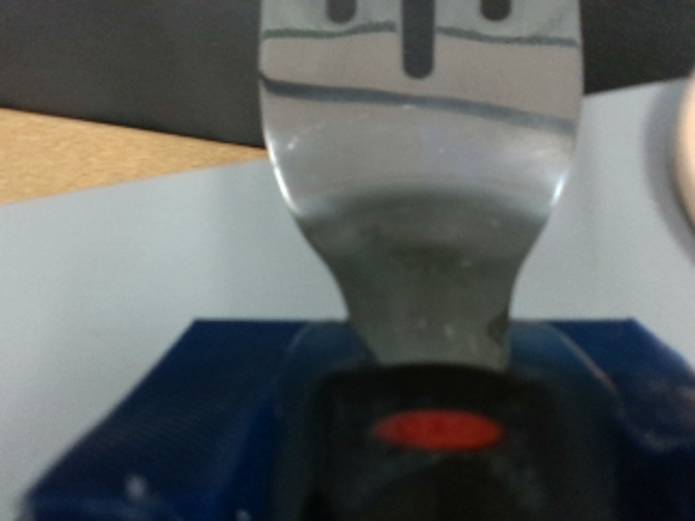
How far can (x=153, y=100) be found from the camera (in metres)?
0.454

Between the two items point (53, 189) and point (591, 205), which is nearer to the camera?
point (591, 205)

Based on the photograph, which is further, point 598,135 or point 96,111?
point 96,111

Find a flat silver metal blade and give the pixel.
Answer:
[424,196]

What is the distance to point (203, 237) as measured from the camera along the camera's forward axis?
0.564ft

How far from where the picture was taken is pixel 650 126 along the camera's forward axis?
183 millimetres

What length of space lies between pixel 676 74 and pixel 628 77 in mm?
23

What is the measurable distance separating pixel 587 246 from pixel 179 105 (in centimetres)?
35.1

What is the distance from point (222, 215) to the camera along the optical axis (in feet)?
0.572

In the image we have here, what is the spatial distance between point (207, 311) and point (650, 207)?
116mm

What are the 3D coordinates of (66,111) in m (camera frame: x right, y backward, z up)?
(-0.211, -0.484, 0.107)

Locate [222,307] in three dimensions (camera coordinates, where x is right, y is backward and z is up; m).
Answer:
(-0.034, -0.164, -0.012)

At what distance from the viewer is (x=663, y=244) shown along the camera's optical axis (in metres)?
0.169

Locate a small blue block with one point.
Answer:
(207, 413)

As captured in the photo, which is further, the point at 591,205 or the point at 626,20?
the point at 626,20

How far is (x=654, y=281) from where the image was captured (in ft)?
0.541

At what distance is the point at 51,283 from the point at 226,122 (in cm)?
31.0

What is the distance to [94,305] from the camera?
0.543 ft

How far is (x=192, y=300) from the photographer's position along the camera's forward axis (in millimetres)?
165
